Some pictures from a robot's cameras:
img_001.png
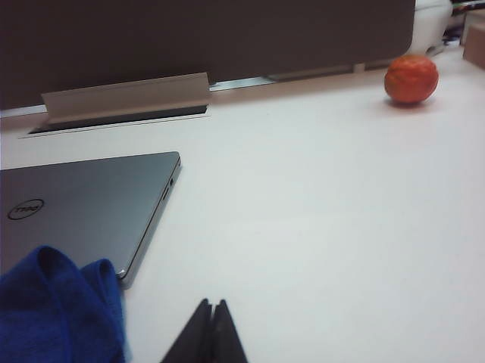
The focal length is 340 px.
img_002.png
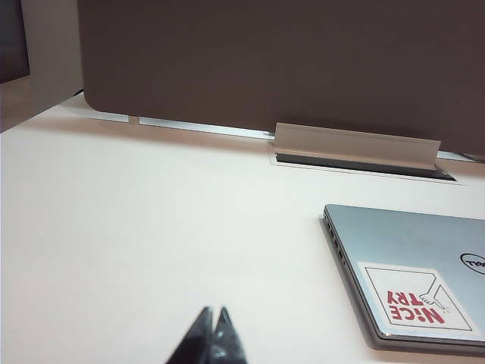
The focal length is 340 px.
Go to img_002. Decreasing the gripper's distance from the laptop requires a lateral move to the right.
